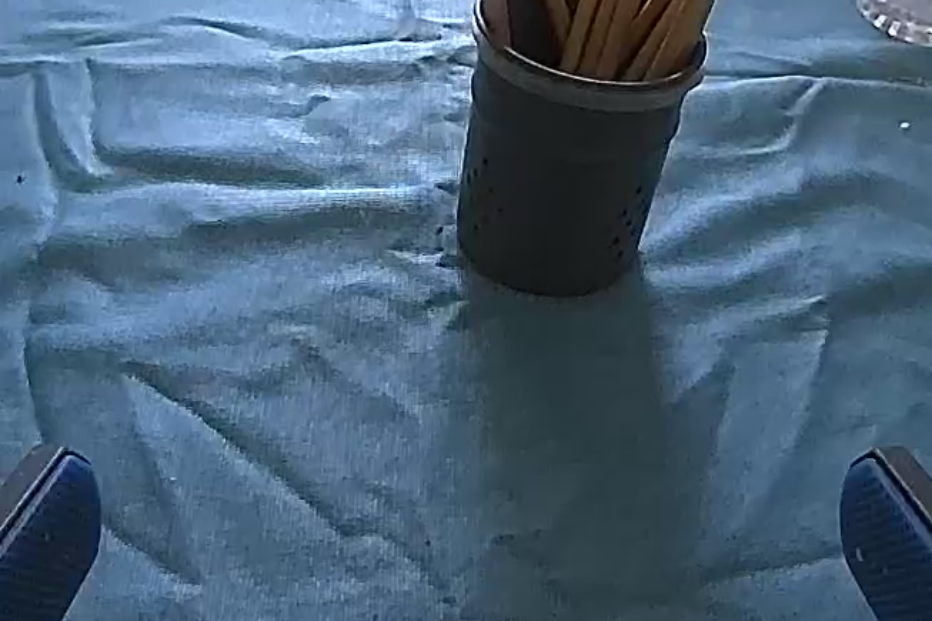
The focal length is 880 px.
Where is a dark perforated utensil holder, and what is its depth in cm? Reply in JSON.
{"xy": [563, 159], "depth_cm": 29.5}
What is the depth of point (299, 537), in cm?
25.1
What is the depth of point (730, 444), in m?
0.288
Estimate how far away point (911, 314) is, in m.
0.340
